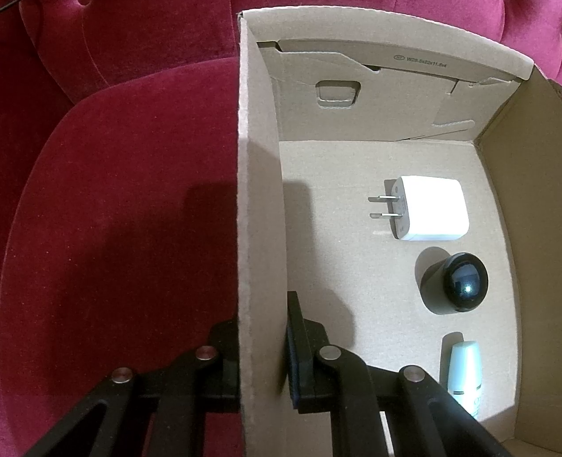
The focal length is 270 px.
Q: Distance of the pale small bottle at (465, 371) from the lens?
(A) 48.7 centimetres
(B) 25.5 centimetres
(C) 7.0 centimetres
(D) 13.4 centimetres
A: D
Q: Quick one: depth of the red velvet sofa seat at (113, 211)?
(A) 30.1 centimetres
(B) 20.2 centimetres
A: B
Q: How far back from the lens is point (176, 401)?
(A) 2.9 centimetres
(B) 5.7 centimetres
A: B
Q: Would you say the cardboard box at (260, 171) sits under 7 centimetres away from the camera?
(A) Yes
(B) No
A: B
Q: Along the viewing direction, how far away is the white plug adapter at (429, 208)?
(A) 9.9 centimetres
(B) 16.2 centimetres
(C) 26.5 centimetres
A: B
Q: How far is point (383, 248) from where the picture was taken?
(A) 12.8 centimetres
(B) 18.3 centimetres
A: B
